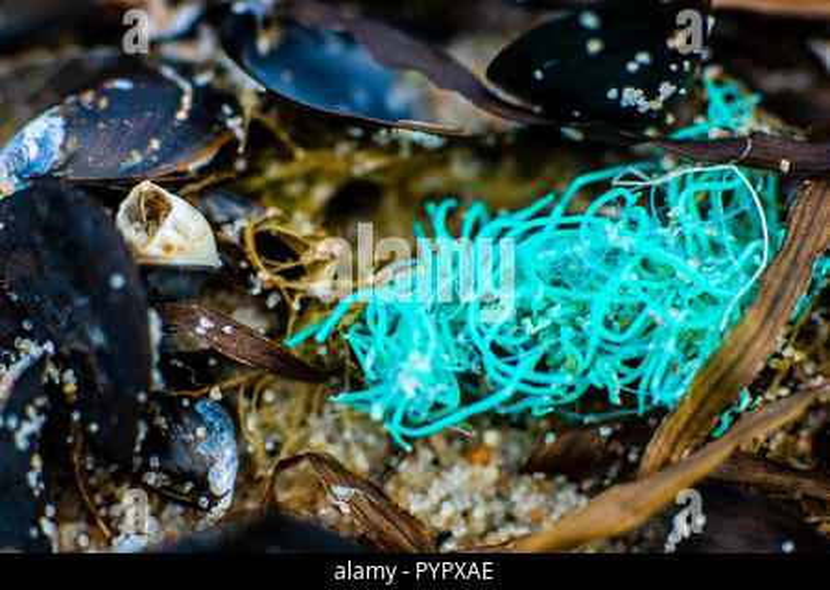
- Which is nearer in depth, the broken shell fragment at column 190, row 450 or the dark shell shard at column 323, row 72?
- the broken shell fragment
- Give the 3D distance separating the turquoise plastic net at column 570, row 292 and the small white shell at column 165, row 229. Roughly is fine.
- 6 centimeters
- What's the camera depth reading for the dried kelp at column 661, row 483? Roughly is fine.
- 12 centimeters
